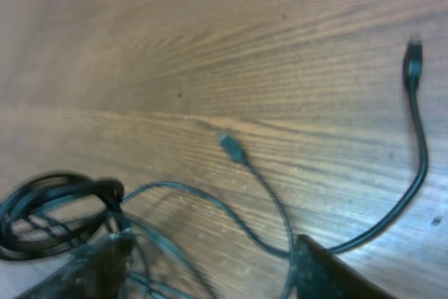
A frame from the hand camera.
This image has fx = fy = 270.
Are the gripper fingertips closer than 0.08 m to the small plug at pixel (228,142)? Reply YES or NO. NO
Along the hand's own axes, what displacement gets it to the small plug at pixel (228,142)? right by 0.015 m, down by 0.036 m, forward by 0.178 m
